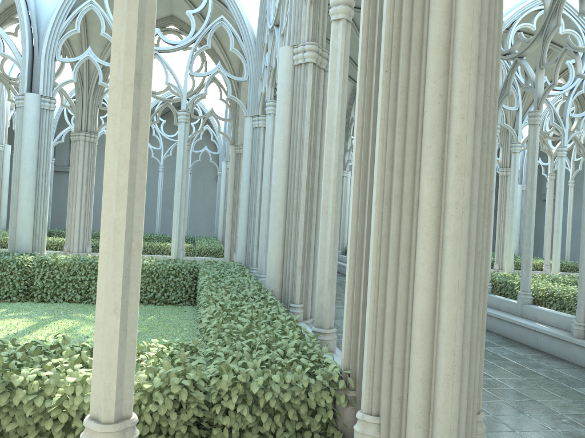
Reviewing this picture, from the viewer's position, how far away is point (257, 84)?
35.7ft

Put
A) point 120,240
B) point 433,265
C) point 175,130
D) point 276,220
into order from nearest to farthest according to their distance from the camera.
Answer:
1. point 120,240
2. point 433,265
3. point 276,220
4. point 175,130

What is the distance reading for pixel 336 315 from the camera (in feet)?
33.2

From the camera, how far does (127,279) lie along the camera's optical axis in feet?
8.13

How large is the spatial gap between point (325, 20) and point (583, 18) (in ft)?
30.1

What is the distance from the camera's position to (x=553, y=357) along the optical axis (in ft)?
25.1

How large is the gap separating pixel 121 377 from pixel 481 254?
6.55ft

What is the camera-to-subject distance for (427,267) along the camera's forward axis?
103 inches

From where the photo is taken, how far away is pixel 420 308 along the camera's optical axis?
8.57 feet

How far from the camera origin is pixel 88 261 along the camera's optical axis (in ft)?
31.7

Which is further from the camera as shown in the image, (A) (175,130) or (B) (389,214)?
(A) (175,130)

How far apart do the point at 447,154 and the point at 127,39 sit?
169cm

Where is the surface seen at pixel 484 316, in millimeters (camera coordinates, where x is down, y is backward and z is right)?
(554, -2867, 1085)

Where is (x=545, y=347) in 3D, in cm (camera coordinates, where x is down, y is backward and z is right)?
(202, -798, 398)

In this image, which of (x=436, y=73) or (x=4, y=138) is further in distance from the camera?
(x=4, y=138)

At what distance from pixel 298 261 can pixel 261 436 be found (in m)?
3.32

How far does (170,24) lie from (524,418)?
1422 centimetres

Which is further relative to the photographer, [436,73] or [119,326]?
[436,73]

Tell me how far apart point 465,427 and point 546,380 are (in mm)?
4420

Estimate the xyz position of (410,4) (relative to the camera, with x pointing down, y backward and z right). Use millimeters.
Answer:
(-1152, -2715, 632)

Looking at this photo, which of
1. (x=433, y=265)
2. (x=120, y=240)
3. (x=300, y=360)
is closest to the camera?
(x=120, y=240)

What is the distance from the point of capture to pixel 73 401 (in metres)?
2.78

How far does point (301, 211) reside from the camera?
248 inches
